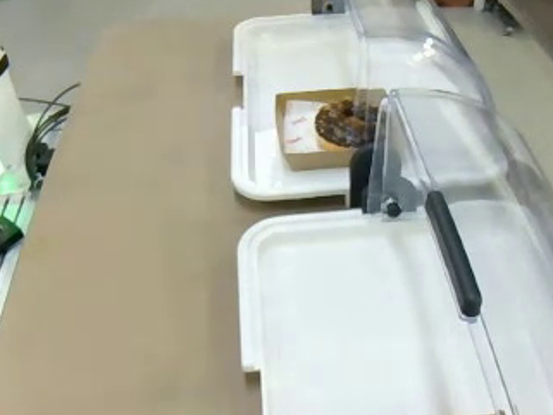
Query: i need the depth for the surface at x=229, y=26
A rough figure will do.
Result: 1.05 m
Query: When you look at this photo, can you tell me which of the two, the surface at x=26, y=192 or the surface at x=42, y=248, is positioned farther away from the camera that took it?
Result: The surface at x=26, y=192
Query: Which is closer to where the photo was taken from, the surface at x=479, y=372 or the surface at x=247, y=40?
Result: The surface at x=479, y=372
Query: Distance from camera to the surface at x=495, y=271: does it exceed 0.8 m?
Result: No
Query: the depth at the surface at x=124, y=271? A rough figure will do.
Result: 0.63 m
